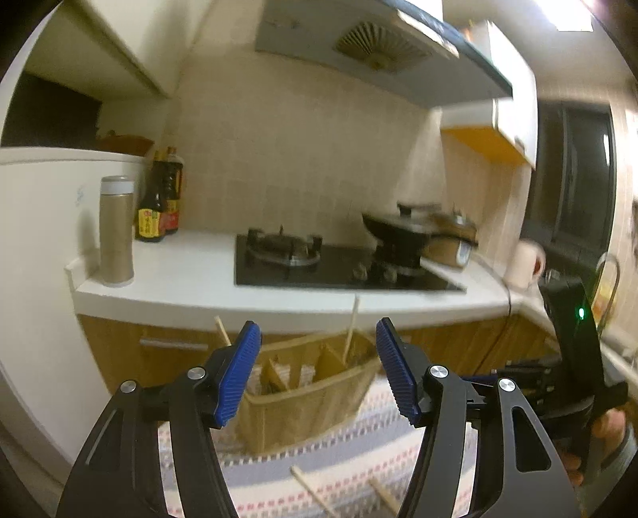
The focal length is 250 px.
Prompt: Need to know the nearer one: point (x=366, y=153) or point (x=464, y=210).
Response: point (x=366, y=153)

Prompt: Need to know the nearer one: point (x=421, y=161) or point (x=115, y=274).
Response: point (x=115, y=274)

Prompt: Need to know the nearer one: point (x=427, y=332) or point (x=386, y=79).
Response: point (x=427, y=332)

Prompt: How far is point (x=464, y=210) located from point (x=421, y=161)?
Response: 456 millimetres

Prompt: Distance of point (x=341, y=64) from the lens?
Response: 765 millimetres

